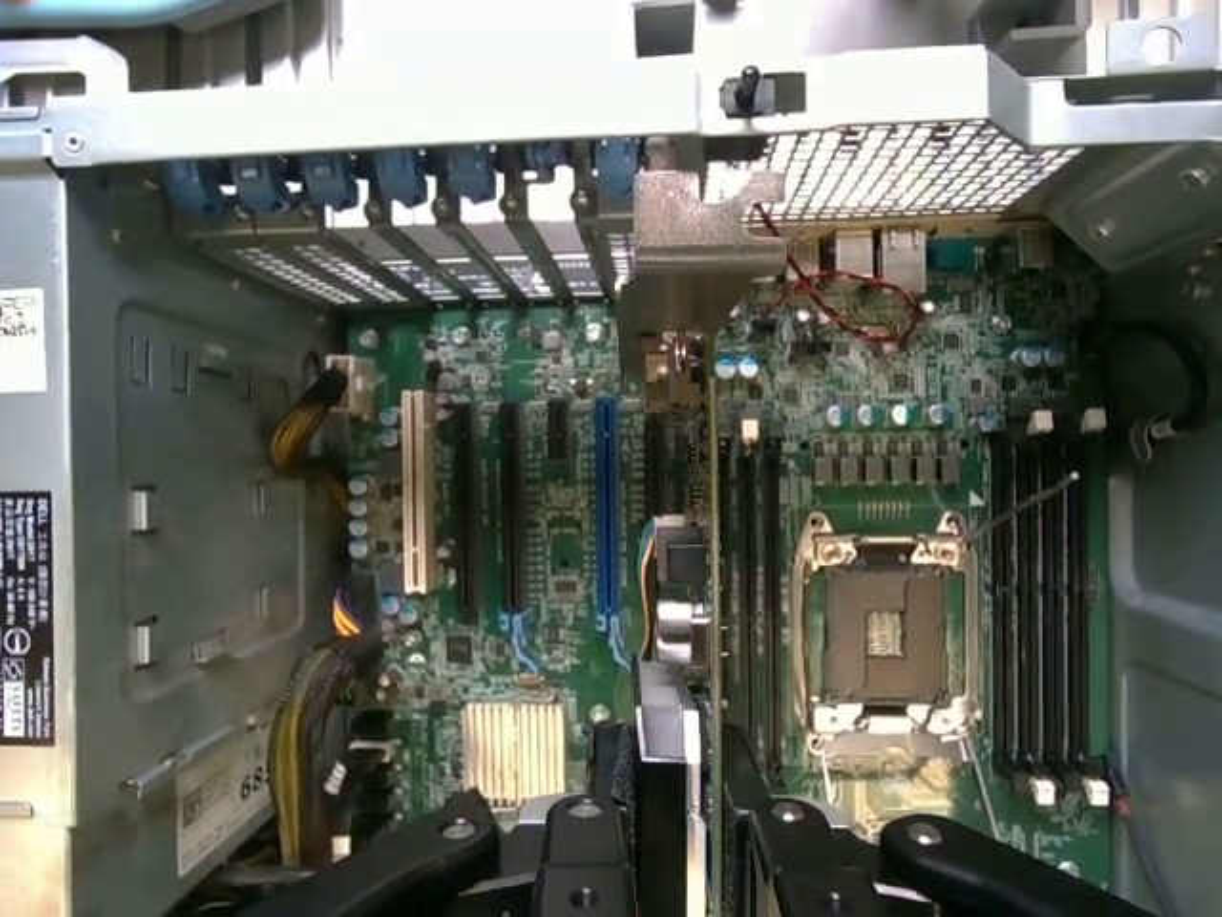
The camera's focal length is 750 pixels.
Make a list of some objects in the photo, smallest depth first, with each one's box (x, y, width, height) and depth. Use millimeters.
1. black yellow cable bundle: [269, 638, 109, 231]; 252 mm
2. black yellow cable bundle: [269, 367, 79, 141]; 264 mm
3. black yellow cable bundle: [332, 586, 31, 52]; 295 mm
4. red wire: [754, 204, 172, 142]; 305 mm
5. black memory slot: [1037, 437, 30, 337]; 305 mm
6. black memory slot: [1064, 439, 26, 327]; 306 mm
7. black memory slot: [1014, 441, 29, 329]; 307 mm
8. black memory slot: [989, 437, 29, 335]; 308 mm
9. green motherboard: [348, 239, 763, 646]; 312 mm
10. CPU socket: [804, 512, 176, 245]; 314 mm
11. black memory slot: [760, 439, 23, 346]; 314 mm
12. black memory slot: [643, 413, 25, 107]; 315 mm
13. black memory slot: [735, 451, 27, 304]; 316 mm
14. black memory slot: [716, 437, 31, 289]; 317 mm
15. blue expansion slot: [594, 397, 28, 239]; 318 mm
16. black memory slot: [498, 403, 27, 208]; 319 mm
17. black memory slot: [451, 403, 32, 222]; 326 mm

